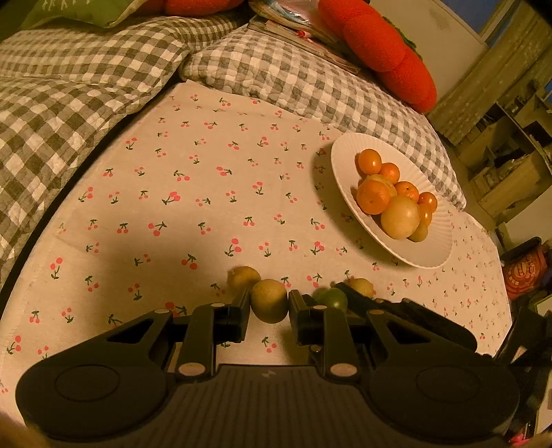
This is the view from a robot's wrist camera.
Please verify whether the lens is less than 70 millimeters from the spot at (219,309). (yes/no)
no

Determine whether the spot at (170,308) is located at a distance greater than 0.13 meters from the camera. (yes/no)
yes

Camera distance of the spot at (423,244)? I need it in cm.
28.2 centimeters

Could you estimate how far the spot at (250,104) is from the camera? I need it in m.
0.331 meters

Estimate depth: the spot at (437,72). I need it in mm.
1507 millimeters

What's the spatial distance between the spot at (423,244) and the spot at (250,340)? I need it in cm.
24.1 centimeters

